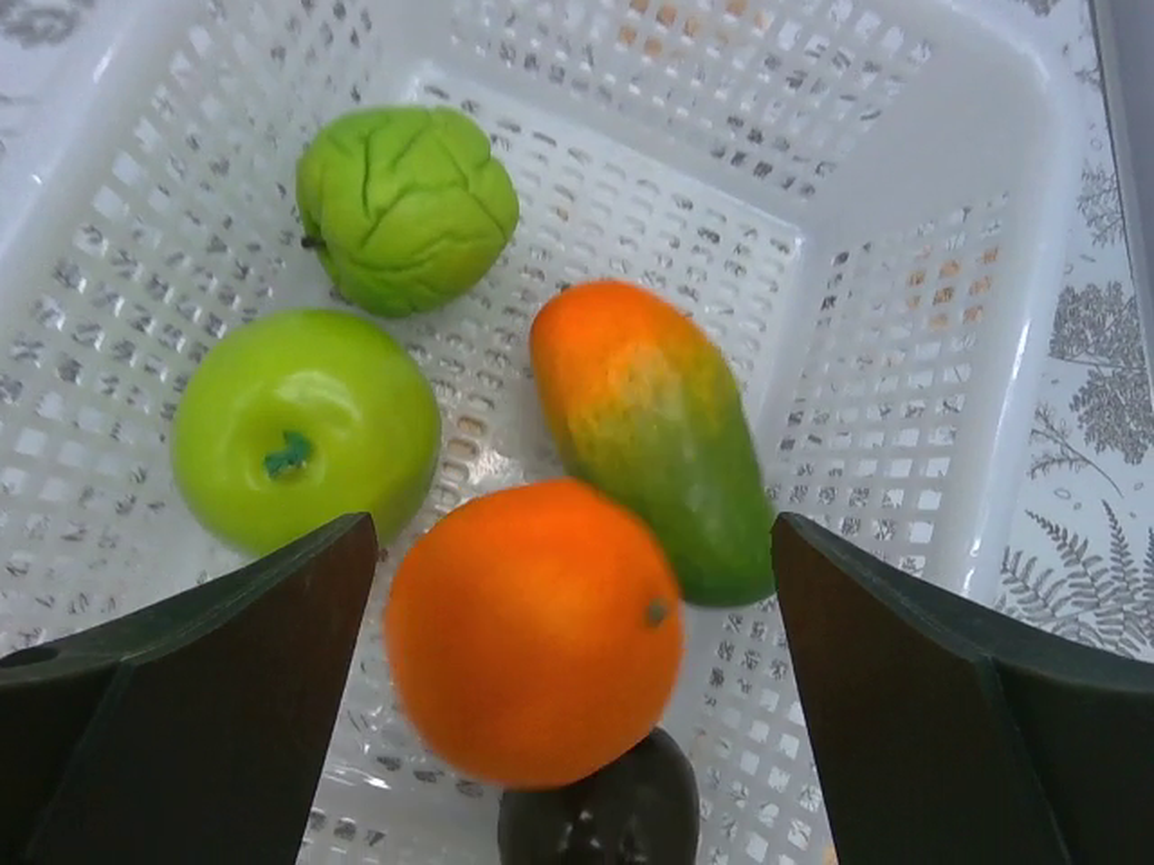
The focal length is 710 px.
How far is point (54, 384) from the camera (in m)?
0.179
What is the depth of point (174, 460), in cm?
19.1
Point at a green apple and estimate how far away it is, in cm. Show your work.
Location: (307, 424)
Endpoints: (172, 440), (438, 420)
Size in pixels = sqrt((438 - 172)^2 + (440 - 420)^2) = 267 px
Real size: about 7.2 cm
Depth = focal length * real size / size in pixels = 710 * 7.2 / 267 = 19.1 cm
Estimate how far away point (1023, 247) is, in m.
0.218
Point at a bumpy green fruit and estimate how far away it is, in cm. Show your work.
Location: (406, 199)
Endpoints: (353, 112), (455, 297)
Size in pixels = sqrt((455 - 353)^2 + (297 - 112)^2) = 211 px
Real size: about 6.4 cm
Depth = focal length * real size / size in pixels = 710 * 6.4 / 211 = 21.5 cm
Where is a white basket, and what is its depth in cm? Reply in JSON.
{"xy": [839, 175], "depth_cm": 28.1}
